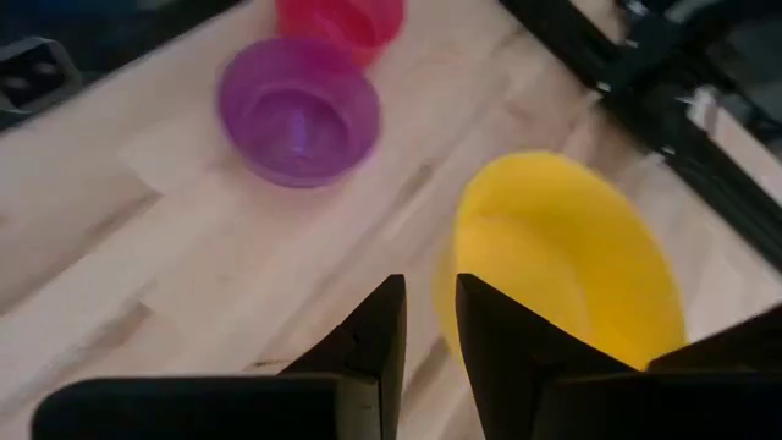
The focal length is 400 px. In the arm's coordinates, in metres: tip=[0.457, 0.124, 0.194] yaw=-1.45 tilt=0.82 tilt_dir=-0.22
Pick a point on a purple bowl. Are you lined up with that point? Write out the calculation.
Purple bowl: pixel (299, 103)
Spot straight below the gripper: (317, 352)
Offset right in the image: about -0.033 m
Offset up in the image: about 0.200 m
Image right, in the arm's axes = (cos(yaw), sin(yaw)) = (cos(-1.45), sin(-1.45)) = (0.121, -0.993)
Image up, in the arm's axes = (-sin(yaw), cos(yaw)) = (0.993, 0.121)
Move = offset right * image right + offset up * image up = -0.033 * (0.121, -0.993) + 0.200 * (0.993, 0.121) = (0.195, 0.057) m
Target = tip + move = (0.457, 0.124) + (0.195, 0.057) = (0.652, 0.181) m
Length of the move = sqrt(0.195^2 + 0.057^2) = 0.203 m
Lined up (within 0.02 m)? 0.203 >= 0.02, so no
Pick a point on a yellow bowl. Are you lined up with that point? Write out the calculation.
Yellow bowl: pixel (552, 240)
Spot straight below the gripper: (317, 352)
Offset right in the image: about 0.106 m
Offset up in the image: about 0.053 m
Image right, in the arm's axes = (cos(yaw), sin(yaw)) = (cos(-1.45), sin(-1.45)) = (0.121, -0.993)
Image up, in the arm's axes = (-sin(yaw), cos(yaw)) = (0.993, 0.121)
Move = offset right * image right + offset up * image up = 0.106 * (0.121, -0.993) + 0.053 * (0.993, 0.121) = (0.065, -0.099) m
Target = tip + move = (0.457, 0.124) + (0.065, -0.099) = (0.522, 0.025) m
Length of the move = sqrt(0.065^2 + (-0.099)^2) = 0.118 m
Lined up (within 0.02 m)? 0.118 >= 0.02, so no
